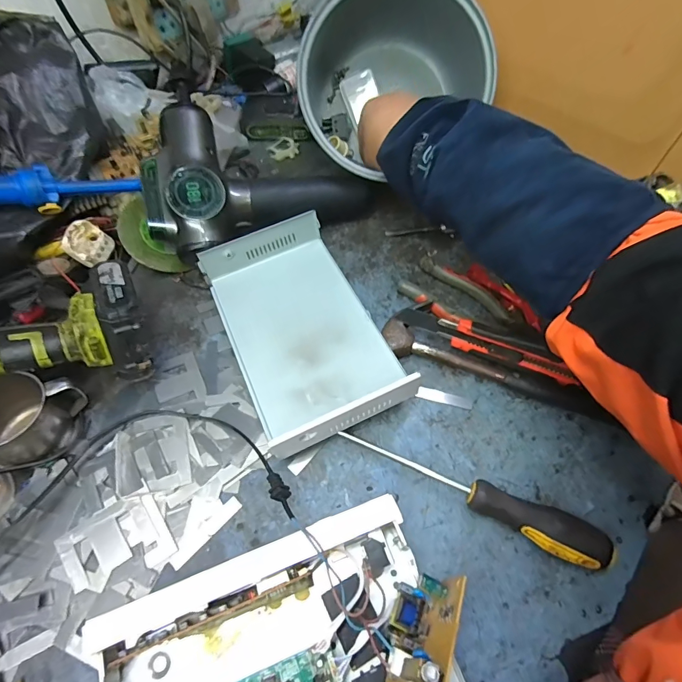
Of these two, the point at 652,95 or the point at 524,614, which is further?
the point at 652,95

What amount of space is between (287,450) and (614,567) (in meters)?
0.280

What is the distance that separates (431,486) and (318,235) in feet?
0.952

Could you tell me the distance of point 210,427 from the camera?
379mm

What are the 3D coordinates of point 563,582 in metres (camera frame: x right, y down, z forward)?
(0.173, 0.188, 0.325)

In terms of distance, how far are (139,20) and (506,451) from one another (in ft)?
2.232

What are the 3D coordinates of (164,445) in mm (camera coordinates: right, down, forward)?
(-156, 92, 369)

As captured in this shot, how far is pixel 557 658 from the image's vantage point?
11.81 inches

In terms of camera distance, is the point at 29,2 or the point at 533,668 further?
the point at 29,2

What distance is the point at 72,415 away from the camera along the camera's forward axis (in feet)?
1.258

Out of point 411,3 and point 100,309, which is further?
point 411,3

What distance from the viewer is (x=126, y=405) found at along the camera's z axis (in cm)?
39.9

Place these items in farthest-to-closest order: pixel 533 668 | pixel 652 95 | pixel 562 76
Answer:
pixel 562 76 > pixel 652 95 > pixel 533 668

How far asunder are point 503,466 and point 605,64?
1.416 ft

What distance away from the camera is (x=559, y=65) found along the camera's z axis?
47.3 cm

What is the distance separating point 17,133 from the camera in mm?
425

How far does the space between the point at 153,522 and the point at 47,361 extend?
0.159 m

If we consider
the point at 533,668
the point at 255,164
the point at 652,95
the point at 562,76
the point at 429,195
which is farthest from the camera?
the point at 255,164

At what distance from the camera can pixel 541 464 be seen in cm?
37.1

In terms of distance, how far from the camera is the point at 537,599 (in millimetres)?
318

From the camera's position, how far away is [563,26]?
44.8 centimetres

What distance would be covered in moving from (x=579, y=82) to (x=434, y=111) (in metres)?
0.218

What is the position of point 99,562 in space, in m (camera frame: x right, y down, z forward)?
(-0.188, 0.172, 0.325)
